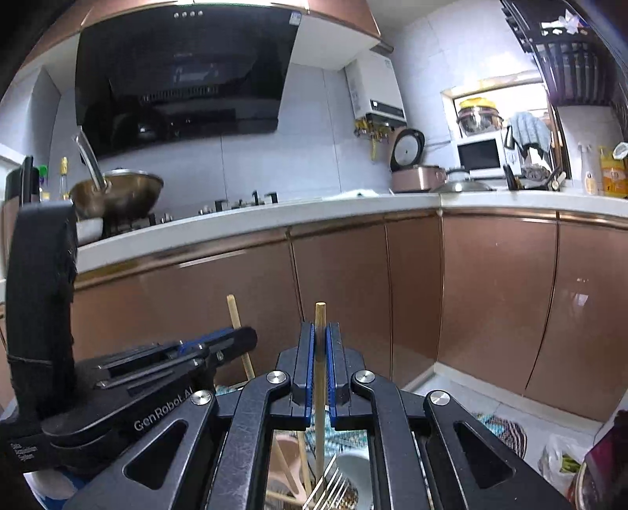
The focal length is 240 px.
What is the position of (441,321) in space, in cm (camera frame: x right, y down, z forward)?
(50.1, 22.2, 89.0)

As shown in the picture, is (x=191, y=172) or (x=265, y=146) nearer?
(x=191, y=172)

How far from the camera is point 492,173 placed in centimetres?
94.2

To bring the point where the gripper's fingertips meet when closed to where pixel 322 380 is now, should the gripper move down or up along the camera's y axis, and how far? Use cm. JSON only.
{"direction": "down", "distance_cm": 2.4}

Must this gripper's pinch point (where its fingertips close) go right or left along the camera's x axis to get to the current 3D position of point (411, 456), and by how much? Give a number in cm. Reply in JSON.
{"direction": "right", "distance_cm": 2.1}

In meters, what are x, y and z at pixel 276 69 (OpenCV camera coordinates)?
(-0.172, -0.798, 0.722)

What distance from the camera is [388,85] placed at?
44.66 inches

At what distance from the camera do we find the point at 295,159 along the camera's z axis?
107.8cm

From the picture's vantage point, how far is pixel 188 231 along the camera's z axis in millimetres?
397

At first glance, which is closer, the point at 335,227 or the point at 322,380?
the point at 322,380

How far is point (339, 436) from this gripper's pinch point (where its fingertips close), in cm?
26.0

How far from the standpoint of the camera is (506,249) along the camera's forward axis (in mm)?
603

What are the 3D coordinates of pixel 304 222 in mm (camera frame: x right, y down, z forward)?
(-32, -98, 519)

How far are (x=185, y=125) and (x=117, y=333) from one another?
2.657 feet

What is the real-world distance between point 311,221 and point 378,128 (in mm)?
1065

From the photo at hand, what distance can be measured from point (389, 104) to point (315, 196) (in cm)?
75.4

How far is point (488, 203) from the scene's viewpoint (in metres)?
0.621

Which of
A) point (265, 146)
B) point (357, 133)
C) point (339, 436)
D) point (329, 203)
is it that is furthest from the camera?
point (357, 133)

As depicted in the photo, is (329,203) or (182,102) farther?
(182,102)

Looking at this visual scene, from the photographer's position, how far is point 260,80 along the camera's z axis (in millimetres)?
733

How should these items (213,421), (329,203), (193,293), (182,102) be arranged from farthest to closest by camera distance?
(182,102) → (329,203) → (193,293) → (213,421)

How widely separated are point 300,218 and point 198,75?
27.40 inches

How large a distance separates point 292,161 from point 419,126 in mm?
893

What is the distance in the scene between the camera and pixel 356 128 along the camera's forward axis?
47.93 inches

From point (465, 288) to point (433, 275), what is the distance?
13.5 centimetres

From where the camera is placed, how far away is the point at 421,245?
0.758 m

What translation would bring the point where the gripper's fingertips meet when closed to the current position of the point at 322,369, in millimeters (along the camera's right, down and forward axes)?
(0, 17, -10)
